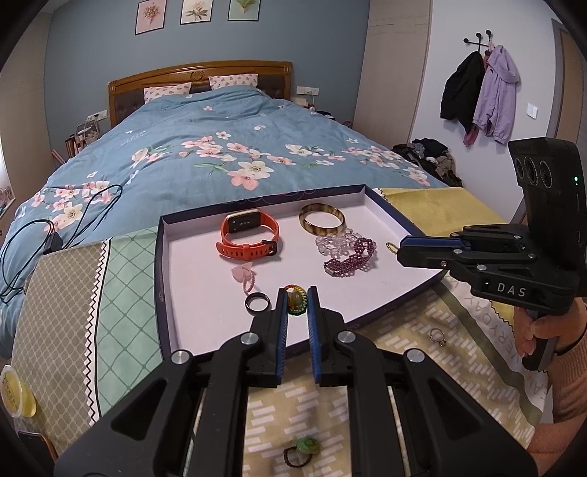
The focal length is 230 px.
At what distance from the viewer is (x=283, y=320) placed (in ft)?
0.311

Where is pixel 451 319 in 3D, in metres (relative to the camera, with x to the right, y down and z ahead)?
(0.170, 0.090, 0.192)

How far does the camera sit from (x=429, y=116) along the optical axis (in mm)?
1483

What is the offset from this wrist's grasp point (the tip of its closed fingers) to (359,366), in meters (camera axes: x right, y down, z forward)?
(0.021, 0.008, -0.068)

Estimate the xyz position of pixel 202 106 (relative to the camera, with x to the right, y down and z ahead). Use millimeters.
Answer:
(-678, -942, 1347)

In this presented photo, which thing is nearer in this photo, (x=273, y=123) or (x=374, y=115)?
(x=273, y=123)

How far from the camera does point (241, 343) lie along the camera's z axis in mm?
76

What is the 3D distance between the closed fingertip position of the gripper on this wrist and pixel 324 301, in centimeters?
8.3

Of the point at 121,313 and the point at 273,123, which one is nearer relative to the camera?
the point at 121,313

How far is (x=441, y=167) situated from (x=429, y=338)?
1639mm

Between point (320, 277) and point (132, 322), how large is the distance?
0.193m

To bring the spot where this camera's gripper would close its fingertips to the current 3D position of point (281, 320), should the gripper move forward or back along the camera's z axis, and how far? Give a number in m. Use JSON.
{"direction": "back", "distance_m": 0.036}

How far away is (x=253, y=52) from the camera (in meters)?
1.591

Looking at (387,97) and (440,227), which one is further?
(387,97)

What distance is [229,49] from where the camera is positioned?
4.907 ft

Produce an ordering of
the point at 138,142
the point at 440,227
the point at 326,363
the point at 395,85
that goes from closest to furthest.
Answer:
the point at 326,363
the point at 440,227
the point at 138,142
the point at 395,85

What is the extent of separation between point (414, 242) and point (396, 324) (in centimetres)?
8.4

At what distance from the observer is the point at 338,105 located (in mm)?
2273

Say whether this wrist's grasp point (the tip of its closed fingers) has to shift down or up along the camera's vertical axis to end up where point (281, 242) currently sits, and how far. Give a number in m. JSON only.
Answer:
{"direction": "up", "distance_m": 0.028}

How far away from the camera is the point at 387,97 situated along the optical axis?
183.7cm

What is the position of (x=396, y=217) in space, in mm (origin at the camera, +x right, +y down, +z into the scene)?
(140, -26, 293)

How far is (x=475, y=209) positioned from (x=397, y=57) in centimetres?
209.6

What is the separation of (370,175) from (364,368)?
669 millimetres

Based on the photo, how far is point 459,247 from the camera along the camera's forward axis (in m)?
0.134

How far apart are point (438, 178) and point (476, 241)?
151.9 centimetres

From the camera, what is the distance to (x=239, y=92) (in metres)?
1.515

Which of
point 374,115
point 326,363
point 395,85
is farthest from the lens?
point 374,115
